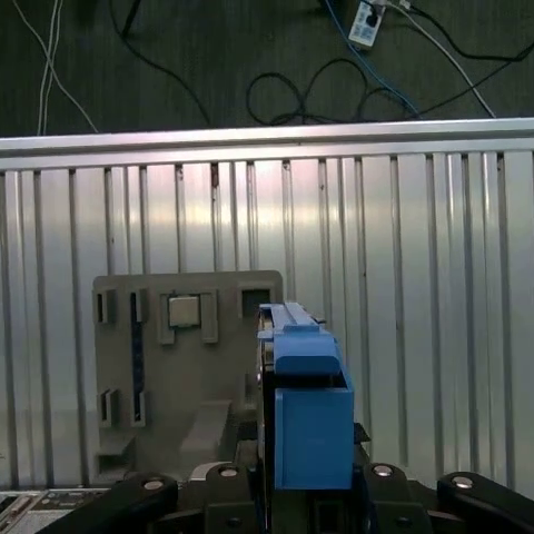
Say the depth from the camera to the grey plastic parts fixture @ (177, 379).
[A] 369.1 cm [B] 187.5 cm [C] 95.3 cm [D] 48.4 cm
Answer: [D] 48.4 cm
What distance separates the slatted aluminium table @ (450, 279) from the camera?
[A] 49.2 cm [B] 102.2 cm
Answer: [A] 49.2 cm
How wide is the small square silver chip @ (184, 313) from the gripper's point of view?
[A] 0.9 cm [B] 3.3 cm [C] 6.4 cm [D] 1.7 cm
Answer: [B] 3.3 cm
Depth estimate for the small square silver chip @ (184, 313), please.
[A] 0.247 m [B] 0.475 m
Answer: [B] 0.475 m
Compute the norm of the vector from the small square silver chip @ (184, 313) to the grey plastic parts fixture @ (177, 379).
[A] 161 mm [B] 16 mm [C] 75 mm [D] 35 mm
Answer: [C] 75 mm
